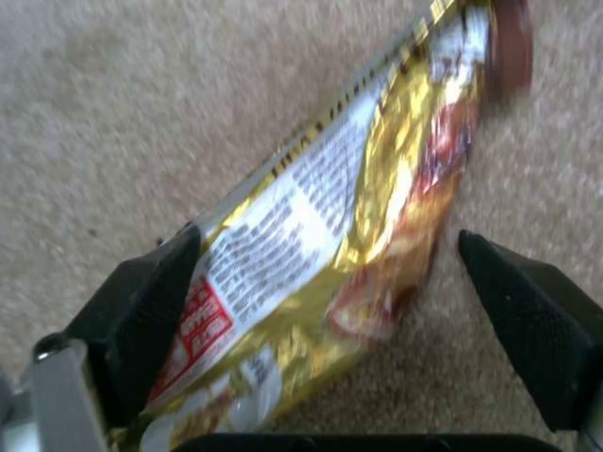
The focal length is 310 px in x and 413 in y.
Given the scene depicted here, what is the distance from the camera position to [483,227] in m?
0.126

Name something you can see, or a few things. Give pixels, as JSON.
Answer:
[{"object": "gold snack wrapper", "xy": [339, 233]}]
